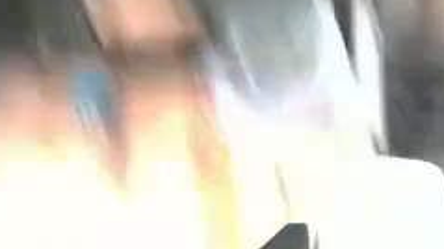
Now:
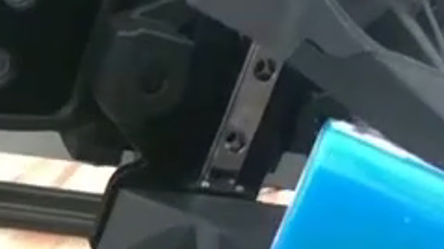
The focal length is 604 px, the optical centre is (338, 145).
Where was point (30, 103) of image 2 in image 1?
moved
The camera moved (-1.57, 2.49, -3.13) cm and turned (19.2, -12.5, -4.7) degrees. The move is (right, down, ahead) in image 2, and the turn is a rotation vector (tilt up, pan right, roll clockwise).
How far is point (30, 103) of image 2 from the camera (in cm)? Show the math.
In image 1: it moved, so can't triangulate
Depth ≈ 13.5 cm
